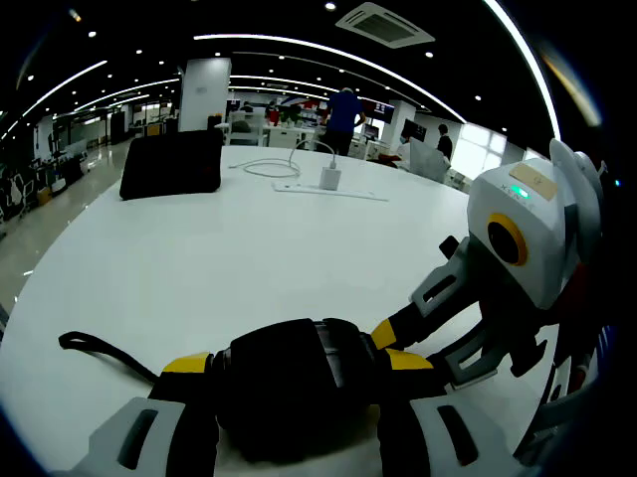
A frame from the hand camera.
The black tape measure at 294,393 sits 0.063 meters from the camera.
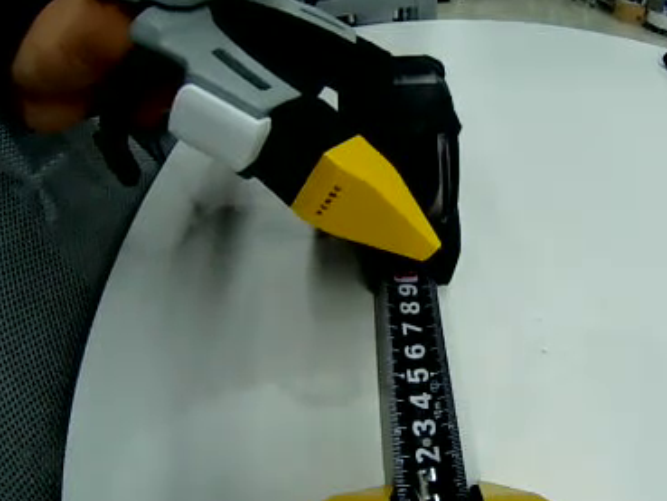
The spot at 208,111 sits 0.111 meters from the camera.
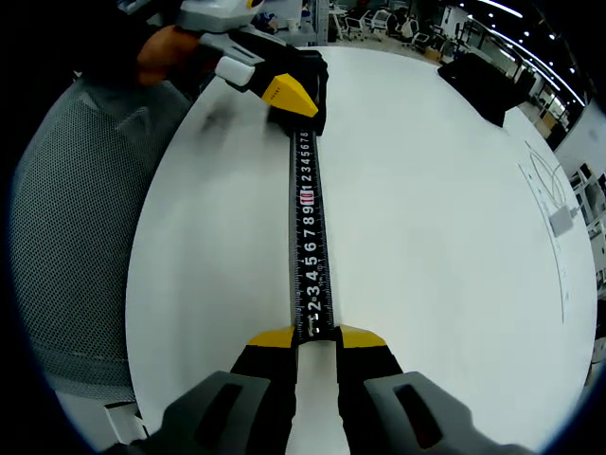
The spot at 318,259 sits 0.134 meters from the camera.
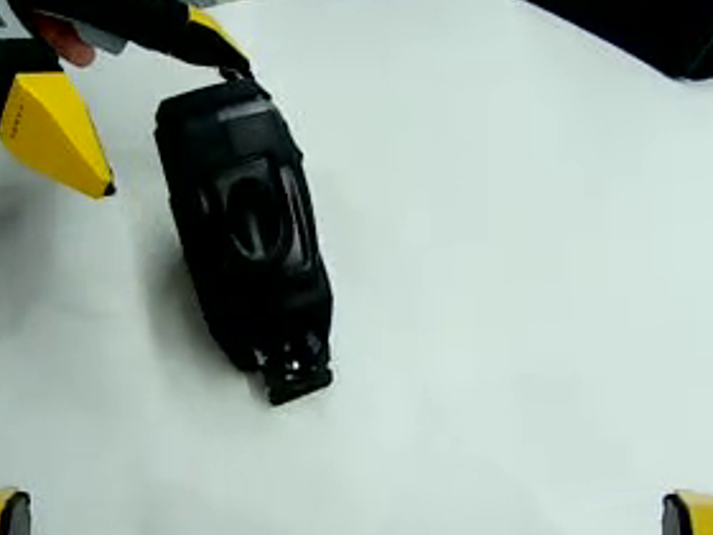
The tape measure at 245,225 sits 0.160 meters from the camera.
